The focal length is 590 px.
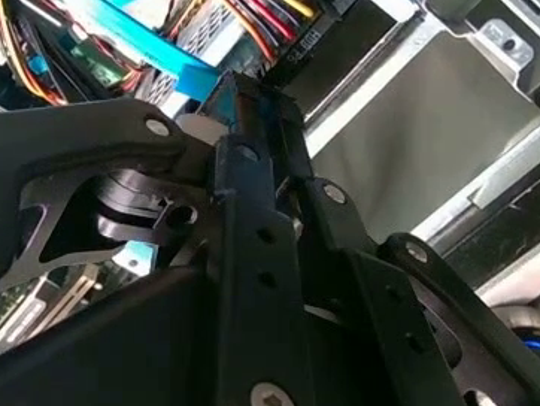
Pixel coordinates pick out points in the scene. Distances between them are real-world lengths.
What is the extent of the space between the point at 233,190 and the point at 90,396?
4.6cm

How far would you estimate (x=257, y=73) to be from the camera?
0.161 m

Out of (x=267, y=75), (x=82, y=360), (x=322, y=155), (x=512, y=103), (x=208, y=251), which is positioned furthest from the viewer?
(x=322, y=155)

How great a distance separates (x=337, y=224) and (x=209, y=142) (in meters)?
0.031

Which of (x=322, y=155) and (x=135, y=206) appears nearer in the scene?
(x=135, y=206)

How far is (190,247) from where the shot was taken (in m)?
0.099

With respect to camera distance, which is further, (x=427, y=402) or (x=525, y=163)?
(x=525, y=163)

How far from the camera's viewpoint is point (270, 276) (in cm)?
8.5

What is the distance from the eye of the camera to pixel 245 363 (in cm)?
6.9

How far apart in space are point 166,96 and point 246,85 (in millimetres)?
52

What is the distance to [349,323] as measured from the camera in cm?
9.4

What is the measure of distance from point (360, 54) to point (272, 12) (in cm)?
2.8

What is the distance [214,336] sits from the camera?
72mm

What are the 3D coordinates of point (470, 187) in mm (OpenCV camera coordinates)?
(57, -5, 175)

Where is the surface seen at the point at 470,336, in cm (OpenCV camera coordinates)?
(3.5, 2.3, 10.9)

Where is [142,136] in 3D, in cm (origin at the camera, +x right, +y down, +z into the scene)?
(-2.3, -1.2, 10.4)

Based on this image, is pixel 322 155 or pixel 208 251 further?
pixel 322 155

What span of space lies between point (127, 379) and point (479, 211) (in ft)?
0.435

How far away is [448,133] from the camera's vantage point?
8.95 inches

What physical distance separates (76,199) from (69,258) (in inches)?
0.42

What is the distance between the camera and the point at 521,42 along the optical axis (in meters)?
0.156

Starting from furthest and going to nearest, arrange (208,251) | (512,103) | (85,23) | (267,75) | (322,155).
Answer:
(322,155) > (85,23) > (512,103) > (267,75) > (208,251)

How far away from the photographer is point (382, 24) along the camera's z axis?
0.515 ft
